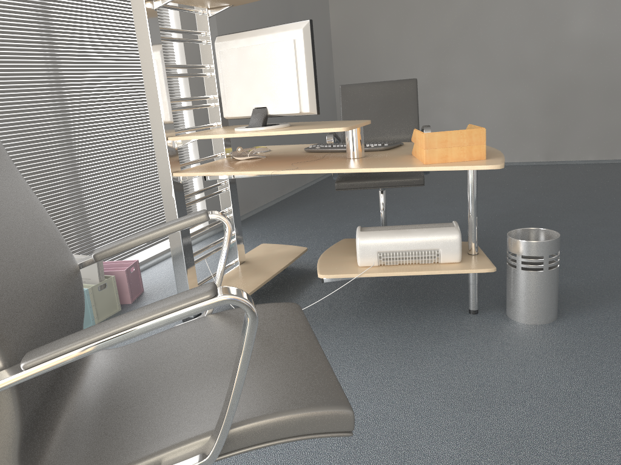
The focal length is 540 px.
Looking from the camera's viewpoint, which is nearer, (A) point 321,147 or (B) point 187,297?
(B) point 187,297

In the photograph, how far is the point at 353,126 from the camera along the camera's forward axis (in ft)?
6.86

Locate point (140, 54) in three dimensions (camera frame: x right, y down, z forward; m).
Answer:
(-0.72, -0.76, 2.29)

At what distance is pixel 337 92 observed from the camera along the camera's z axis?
670 centimetres

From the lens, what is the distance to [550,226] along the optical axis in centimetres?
364

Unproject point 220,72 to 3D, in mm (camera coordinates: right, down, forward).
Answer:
(-409, -728, 2441)

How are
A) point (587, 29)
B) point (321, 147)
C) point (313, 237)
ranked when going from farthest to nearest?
1. point (587, 29)
2. point (313, 237)
3. point (321, 147)

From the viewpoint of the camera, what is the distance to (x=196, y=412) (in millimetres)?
902

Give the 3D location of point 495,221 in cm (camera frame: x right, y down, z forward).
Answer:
(133, -8, 388)

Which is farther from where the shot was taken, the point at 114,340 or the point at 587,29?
the point at 587,29

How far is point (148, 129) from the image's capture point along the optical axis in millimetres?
3634

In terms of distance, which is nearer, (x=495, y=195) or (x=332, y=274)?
(x=332, y=274)

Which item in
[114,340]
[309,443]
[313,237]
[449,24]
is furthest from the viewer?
[449,24]

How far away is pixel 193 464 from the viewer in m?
0.80

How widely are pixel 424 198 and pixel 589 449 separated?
3.44m

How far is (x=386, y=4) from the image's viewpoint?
244 inches

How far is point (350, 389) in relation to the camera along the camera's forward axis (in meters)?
1.91

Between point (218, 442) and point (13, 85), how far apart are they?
2.56 meters

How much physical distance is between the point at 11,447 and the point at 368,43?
628 cm

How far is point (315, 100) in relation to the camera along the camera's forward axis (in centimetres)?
223

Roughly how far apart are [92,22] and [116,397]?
279cm

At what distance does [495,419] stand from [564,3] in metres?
5.27

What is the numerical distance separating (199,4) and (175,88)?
58.9 inches
